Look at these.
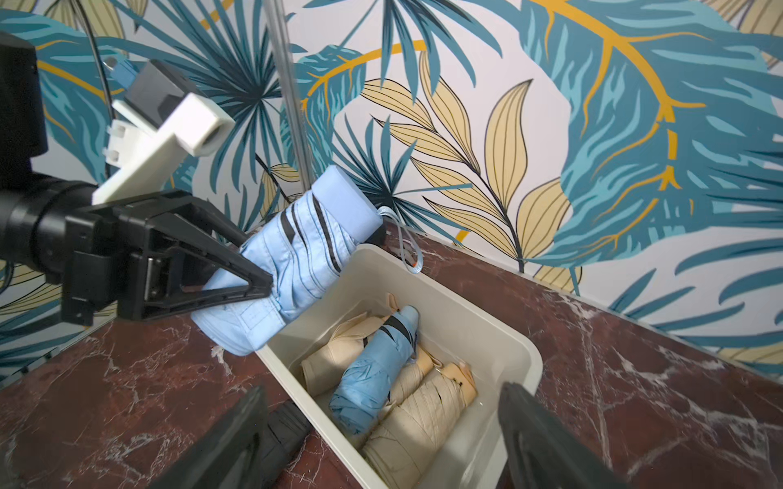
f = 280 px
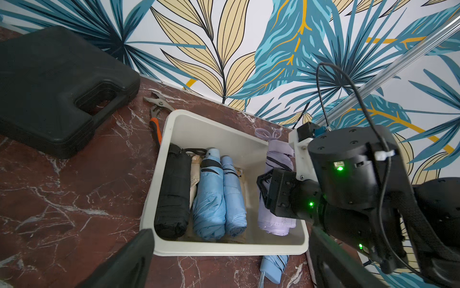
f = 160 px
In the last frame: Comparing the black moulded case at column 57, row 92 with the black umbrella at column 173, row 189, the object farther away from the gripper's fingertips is the black moulded case.
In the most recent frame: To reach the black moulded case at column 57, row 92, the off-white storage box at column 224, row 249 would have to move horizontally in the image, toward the left.
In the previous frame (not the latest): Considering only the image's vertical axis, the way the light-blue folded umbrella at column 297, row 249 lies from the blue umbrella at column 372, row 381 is up.
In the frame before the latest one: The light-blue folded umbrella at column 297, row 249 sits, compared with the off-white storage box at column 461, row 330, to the left in the photo.
